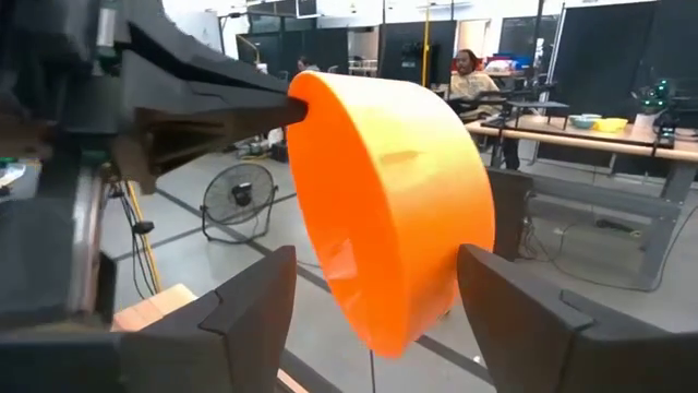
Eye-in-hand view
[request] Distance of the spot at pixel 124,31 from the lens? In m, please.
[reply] Around 0.12 metres.
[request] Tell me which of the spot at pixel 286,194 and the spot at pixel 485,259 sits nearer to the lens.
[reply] That's the spot at pixel 485,259.
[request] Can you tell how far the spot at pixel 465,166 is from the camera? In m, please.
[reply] Roughly 0.12 metres from the viewpoint.
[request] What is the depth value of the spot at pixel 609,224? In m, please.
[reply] Close to 2.37 metres.
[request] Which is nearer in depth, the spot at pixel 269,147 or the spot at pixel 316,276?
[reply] Closer: the spot at pixel 316,276
